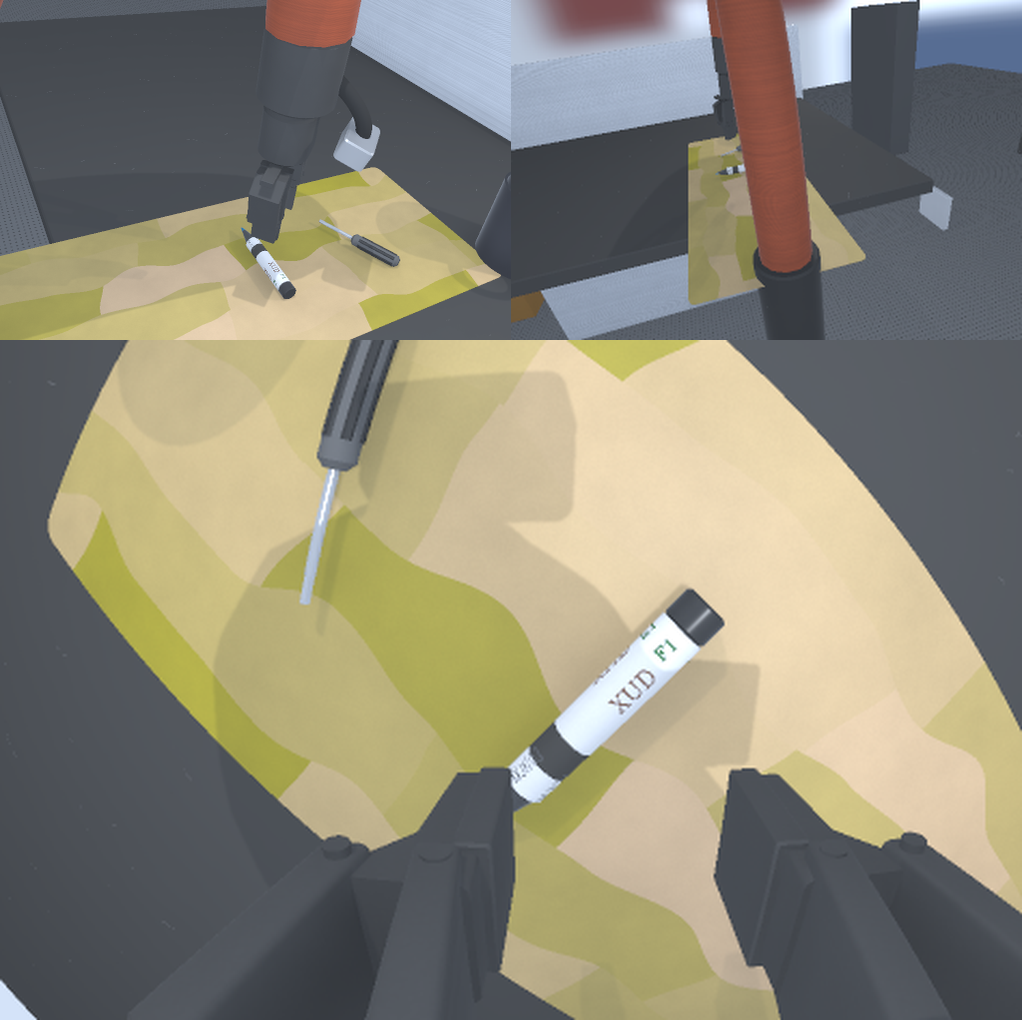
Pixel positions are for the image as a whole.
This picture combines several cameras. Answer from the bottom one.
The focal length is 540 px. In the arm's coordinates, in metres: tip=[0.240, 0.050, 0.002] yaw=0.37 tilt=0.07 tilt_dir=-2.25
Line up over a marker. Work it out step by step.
Marker: at (613, 698)
Spot straight below the gripper: (615, 724)
Error right in the picture ≈ -0.001 m
Error up in the picture ≈ 0.008 m
Picture right, in the arm's axes = (cos(yaw), sin(yaw)) = (cos(0.37), sin(0.37)) = (0.932, 0.362)
Picture up, in the arm's axes = (-sin(yaw), cos(yaw)) = (-0.362, 0.932)
Move = error right × picture right + error up × picture up = -0.001 × (0.932, 0.362) + 0.008 × (-0.362, 0.932) = (-0.004, 0.007) m
Target = tip + move = (0.240, 0.050) + (-0.004, 0.007) = (0.236, 0.057) m
Length of the move = √((-0.004)² + 0.007²) = 0.008 m
Lined up before moving (within 0.02 m)? 0.008 < 0.02, so yes
